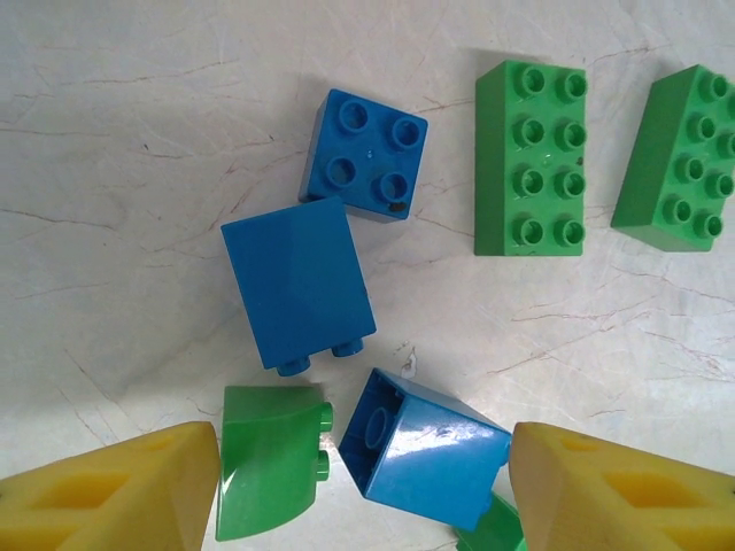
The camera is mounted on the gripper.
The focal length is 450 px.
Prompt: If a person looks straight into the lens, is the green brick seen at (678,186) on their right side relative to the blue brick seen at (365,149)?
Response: no

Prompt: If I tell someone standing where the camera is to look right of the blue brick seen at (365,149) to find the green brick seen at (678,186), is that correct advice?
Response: yes

